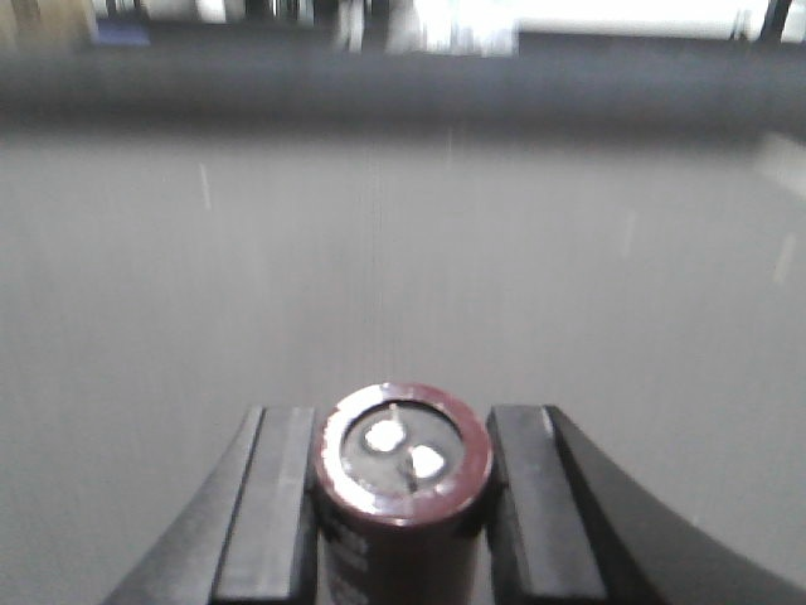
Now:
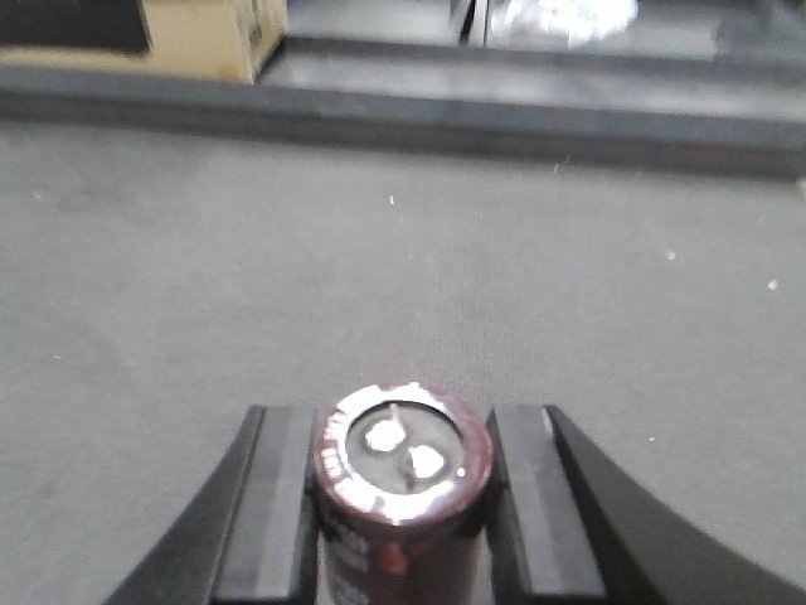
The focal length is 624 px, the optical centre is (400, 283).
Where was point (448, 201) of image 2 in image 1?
[245, 191]
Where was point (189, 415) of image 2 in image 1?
out of view
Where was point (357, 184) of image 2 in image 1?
[92, 176]
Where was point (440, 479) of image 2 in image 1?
moved
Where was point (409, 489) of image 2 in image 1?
moved
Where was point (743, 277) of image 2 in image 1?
[688, 258]
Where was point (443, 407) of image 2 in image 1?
moved
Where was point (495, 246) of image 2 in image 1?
[319, 241]
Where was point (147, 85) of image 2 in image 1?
out of view
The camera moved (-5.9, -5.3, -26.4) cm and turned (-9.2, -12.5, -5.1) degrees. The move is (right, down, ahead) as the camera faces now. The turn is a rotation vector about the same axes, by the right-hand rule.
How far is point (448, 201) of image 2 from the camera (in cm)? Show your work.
Match in image 1: (245, 191)
Lens distortion: small
With the camera's turn undone = (245, 191) rotated by (9.2, 12.5, 5.1) degrees = (394, 81)
Shift in y = 81 − 201 = -120 px
Pixels from centre = 81 − 283 = -202 px
Depth = (focal length × move down − pixels from centre × move ahead) ÷ shift = (624 × (-5.3) − (-202) × (-26.4)) ÷ (-120) = (-3307.2 − 5332.8) ÷ (-120) = -8640 ÷ (-120) = 72.0 cm
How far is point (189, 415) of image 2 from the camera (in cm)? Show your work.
Match in image 1: out of view, so can't triangulate
Depth by eye ≈ 48.7 cm
